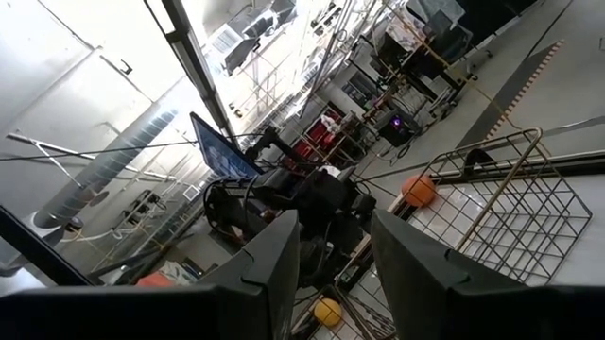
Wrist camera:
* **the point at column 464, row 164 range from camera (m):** 0.67
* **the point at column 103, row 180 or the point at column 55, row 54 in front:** point at column 55, row 54
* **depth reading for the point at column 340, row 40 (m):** 5.09
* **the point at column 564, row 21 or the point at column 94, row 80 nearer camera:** point at column 94, row 80
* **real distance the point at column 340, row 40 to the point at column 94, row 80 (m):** 3.64
